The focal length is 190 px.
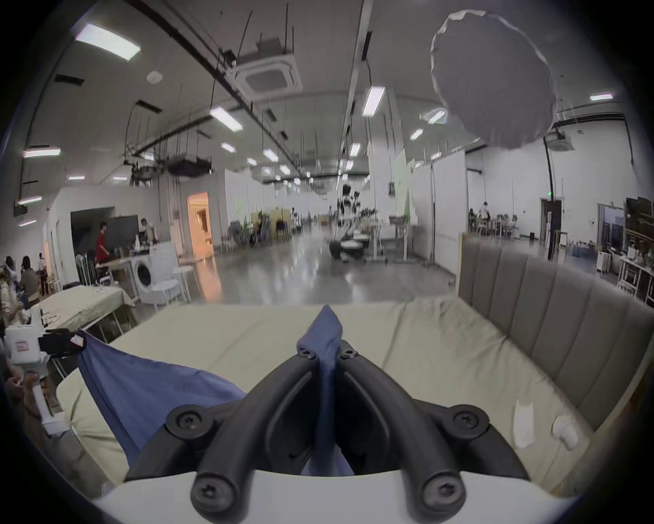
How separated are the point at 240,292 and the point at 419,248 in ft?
11.387

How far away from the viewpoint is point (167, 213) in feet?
18.174

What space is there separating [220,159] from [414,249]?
24.885ft

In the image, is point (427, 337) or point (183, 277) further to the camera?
point (183, 277)

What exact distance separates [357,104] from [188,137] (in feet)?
20.258

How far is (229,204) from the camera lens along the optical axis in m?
6.397

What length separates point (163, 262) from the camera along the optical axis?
7.052 feet

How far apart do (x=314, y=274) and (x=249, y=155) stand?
20.942ft

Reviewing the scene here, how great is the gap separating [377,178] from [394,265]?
3.477 m

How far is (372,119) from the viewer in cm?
514.9

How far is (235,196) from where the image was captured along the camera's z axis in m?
6.665

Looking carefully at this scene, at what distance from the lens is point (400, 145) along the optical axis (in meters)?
5.185

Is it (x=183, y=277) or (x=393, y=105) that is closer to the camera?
(x=183, y=277)

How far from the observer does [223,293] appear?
2.663 meters

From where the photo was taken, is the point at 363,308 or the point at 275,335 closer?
the point at 275,335

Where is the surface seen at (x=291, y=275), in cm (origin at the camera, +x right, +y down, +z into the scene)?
(-63.8, 23.1, 341.7)

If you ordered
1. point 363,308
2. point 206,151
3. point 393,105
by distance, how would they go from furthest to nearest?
1. point 206,151
2. point 393,105
3. point 363,308

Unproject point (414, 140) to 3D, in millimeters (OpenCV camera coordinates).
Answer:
(3327, -4634, 5948)

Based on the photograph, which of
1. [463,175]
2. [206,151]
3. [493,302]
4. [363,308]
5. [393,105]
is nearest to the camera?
[493,302]

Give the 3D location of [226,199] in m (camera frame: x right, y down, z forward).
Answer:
(-3.660, -2.275, 6.206)

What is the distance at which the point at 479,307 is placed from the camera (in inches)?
30.60

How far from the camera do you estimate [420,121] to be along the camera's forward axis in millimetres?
5440

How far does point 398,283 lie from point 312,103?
6.637 meters
